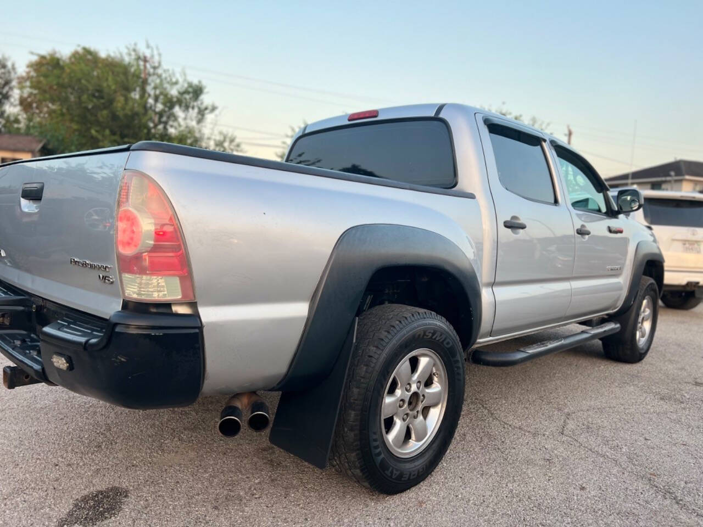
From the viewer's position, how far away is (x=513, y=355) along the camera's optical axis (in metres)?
3.15

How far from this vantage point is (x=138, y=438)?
2922mm

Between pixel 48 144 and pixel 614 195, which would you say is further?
pixel 48 144

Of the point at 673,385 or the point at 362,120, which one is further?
the point at 673,385

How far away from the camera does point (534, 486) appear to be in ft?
8.50

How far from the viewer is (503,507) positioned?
7.86 ft

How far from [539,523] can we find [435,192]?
1.59 meters

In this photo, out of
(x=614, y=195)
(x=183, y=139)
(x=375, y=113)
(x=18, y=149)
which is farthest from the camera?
(x=18, y=149)

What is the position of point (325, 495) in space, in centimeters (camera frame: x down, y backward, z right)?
(107, -244, -12)

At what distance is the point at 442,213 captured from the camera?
2.72 meters

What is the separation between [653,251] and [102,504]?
4.91 m

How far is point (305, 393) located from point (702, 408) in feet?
10.5

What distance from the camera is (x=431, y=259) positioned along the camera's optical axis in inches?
100

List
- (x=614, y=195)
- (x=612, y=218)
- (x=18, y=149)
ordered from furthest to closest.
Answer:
(x=18, y=149), (x=614, y=195), (x=612, y=218)

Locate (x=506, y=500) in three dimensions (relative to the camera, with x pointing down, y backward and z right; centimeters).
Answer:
(110, -245, 72)

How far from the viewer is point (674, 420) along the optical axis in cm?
361

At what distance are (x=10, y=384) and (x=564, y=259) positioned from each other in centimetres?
330

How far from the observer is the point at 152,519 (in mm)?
2178

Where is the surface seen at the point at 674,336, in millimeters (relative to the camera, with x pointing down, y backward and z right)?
(898, -6488, 3958)

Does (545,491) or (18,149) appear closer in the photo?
(545,491)

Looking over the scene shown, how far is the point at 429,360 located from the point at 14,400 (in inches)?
107

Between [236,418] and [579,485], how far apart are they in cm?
175

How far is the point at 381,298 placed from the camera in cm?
290
